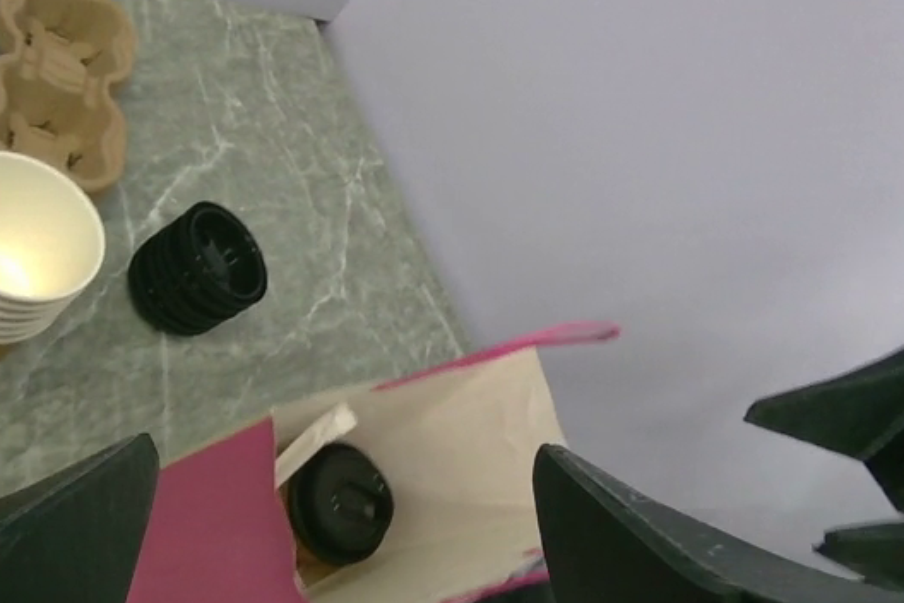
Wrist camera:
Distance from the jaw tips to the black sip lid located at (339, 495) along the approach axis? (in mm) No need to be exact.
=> ~157 mm.
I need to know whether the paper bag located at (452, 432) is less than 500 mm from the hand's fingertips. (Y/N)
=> Y.
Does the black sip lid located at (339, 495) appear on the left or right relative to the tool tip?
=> Left.
